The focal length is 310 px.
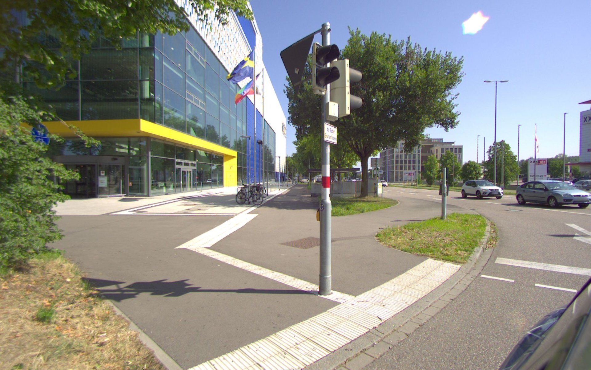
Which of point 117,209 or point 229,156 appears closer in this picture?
point 117,209

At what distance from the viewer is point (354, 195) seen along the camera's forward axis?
26908 mm

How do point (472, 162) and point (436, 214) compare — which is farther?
point (472, 162)

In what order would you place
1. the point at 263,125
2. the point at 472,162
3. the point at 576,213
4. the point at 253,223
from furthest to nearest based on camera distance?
the point at 472,162, the point at 263,125, the point at 576,213, the point at 253,223

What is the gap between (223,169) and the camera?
42.7 meters

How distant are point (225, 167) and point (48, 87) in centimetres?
3757

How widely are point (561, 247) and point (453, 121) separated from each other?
14541 mm

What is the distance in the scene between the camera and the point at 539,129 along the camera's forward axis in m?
52.1

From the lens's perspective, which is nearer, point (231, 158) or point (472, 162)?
point (231, 158)

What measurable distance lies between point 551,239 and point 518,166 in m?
66.7

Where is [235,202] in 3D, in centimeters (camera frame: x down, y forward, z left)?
(132, 1995, 370)

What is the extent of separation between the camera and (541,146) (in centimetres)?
5137

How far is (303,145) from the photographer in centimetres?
5114

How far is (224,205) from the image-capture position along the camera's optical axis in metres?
18.2

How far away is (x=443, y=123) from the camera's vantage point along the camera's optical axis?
19987 millimetres

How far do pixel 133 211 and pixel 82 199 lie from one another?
8.46 metres

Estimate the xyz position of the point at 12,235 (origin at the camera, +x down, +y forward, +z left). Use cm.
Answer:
(69, 408, 373)

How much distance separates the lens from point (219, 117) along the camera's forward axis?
122 ft

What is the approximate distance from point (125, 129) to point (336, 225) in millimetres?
16314

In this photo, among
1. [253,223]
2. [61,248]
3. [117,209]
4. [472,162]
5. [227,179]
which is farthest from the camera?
[472,162]

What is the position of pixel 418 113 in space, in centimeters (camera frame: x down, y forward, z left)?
(-384, 1794, -745)

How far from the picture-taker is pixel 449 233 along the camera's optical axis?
821cm

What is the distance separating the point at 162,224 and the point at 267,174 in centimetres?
1617
